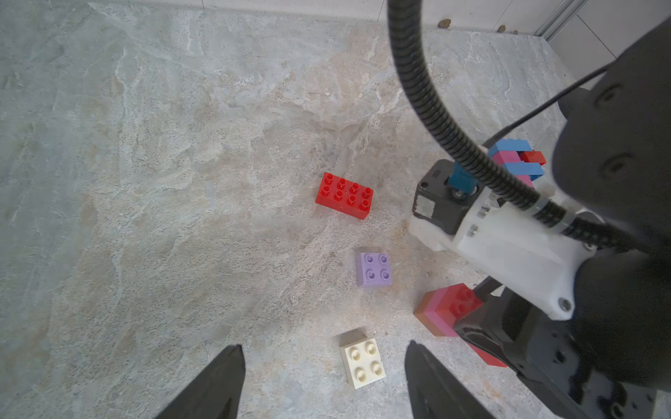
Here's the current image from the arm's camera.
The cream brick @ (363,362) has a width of three centimetres.
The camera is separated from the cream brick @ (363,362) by twenty-one centimetres.
